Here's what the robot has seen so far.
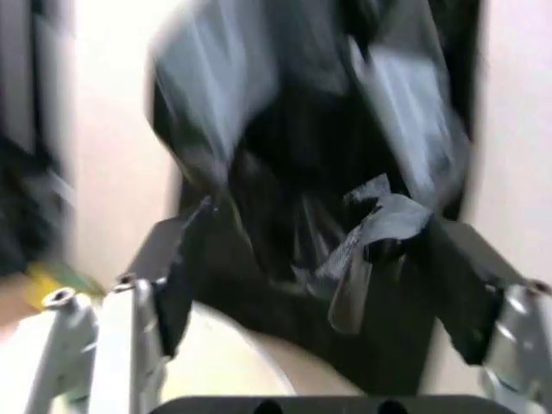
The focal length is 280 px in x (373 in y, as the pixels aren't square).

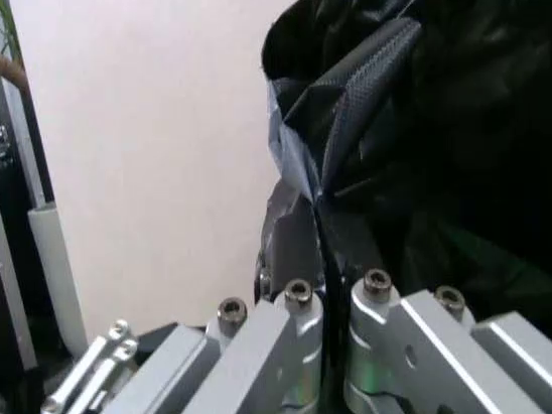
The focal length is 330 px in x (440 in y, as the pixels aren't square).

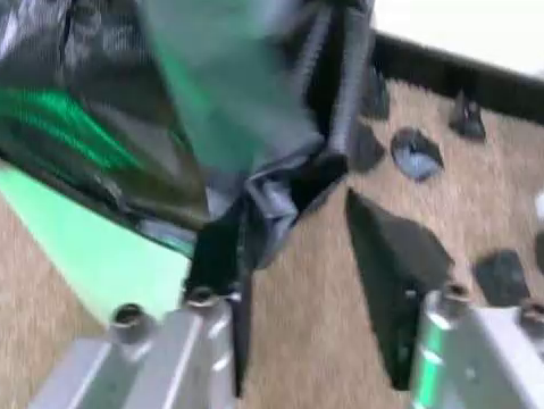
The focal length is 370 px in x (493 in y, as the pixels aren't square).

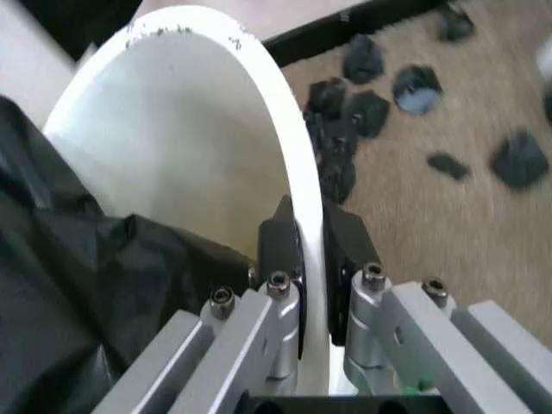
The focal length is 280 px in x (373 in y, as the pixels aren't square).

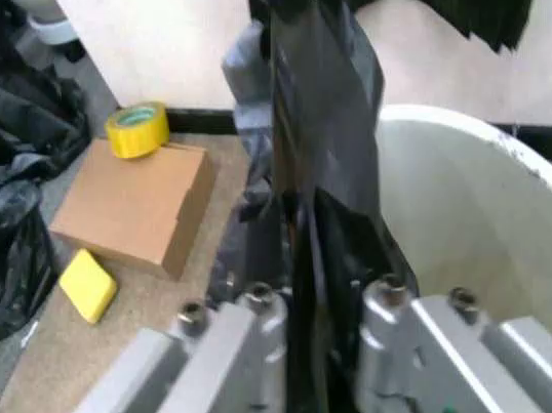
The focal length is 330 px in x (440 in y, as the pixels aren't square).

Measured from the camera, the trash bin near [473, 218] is 286 mm away.
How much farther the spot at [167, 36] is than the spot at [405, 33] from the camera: 131 mm.
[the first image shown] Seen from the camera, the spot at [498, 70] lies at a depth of 277 mm.
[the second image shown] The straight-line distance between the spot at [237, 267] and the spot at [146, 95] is 219 mm.
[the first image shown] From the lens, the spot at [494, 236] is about 279 mm away.
